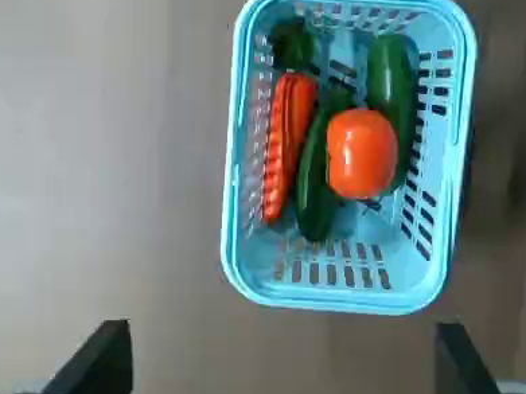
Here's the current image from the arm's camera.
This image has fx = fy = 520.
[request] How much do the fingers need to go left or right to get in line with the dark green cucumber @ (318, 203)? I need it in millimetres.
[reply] Should be 10 millimetres right.
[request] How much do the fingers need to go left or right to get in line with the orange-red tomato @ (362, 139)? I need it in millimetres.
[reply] Should be 51 millimetres right.
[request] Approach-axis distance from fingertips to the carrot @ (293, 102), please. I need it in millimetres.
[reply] Roughly 390 millimetres.
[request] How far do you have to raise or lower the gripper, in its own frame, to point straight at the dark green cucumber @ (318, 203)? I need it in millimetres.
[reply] Move the gripper 53 millimetres down.
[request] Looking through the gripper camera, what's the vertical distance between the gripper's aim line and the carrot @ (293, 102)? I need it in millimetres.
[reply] Just 53 millimetres up.
